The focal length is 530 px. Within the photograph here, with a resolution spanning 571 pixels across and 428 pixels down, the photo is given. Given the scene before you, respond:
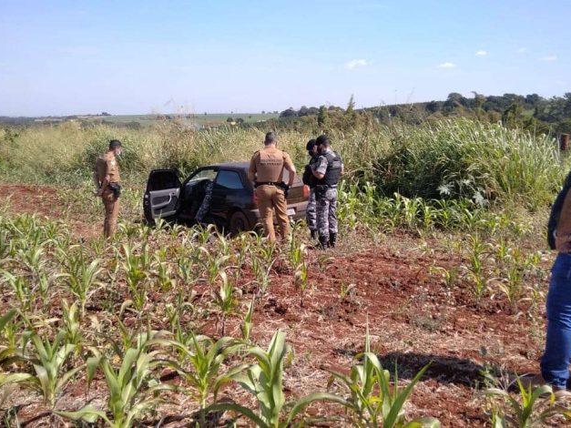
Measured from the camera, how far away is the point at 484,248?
5634 mm

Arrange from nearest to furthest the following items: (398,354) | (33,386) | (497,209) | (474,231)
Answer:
(33,386), (398,354), (474,231), (497,209)

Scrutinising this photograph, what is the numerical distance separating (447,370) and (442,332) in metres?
0.66

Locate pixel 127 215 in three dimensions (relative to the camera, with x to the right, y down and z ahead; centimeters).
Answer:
(-324, 3, 1077)

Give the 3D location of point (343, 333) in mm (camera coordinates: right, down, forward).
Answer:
(431, 888, 3984)

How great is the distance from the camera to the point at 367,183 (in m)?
10.8

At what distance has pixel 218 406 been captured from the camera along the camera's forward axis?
93.5 inches

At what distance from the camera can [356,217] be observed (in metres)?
9.27

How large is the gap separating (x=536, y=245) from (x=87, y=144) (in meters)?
18.3

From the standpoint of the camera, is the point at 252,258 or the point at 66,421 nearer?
the point at 66,421

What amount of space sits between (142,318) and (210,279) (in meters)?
0.71

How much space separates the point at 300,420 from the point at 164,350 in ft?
3.50

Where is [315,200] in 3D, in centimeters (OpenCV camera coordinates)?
(41, -18, 744)

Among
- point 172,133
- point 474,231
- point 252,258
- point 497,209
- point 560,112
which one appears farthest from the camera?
point 560,112

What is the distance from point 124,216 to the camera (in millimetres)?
10587

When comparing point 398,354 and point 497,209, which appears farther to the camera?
point 497,209

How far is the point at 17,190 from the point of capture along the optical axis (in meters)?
14.6

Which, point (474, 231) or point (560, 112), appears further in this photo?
point (560, 112)

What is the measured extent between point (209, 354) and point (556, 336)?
1954 mm

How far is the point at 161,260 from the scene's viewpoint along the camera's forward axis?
468cm

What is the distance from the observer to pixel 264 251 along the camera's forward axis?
5.23m

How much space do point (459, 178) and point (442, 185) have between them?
13.5 inches

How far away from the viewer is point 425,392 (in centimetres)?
310
